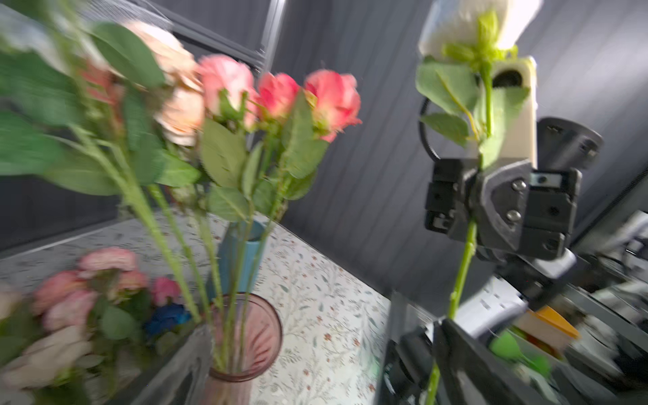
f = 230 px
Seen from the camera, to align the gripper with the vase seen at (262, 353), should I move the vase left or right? Right.
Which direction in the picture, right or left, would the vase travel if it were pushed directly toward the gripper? Right.
